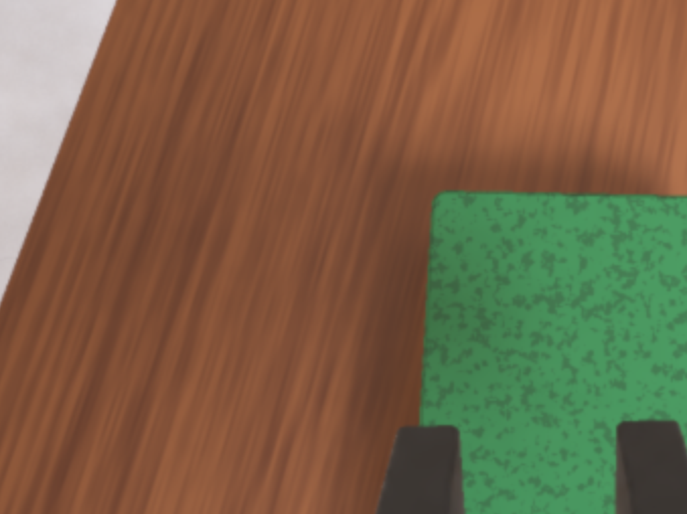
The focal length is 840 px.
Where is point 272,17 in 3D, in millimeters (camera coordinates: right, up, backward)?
(-19, 69, -247)

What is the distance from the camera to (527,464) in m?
0.173

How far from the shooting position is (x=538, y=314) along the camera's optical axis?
0.179 meters

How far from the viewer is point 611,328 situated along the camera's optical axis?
6.89 inches

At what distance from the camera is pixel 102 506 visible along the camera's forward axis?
227 mm

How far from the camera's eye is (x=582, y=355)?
175 millimetres

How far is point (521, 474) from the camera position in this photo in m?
0.173

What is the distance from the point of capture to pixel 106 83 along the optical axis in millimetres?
253

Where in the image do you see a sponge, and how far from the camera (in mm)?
[548,401], 175 mm

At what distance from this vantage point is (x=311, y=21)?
24.4 centimetres
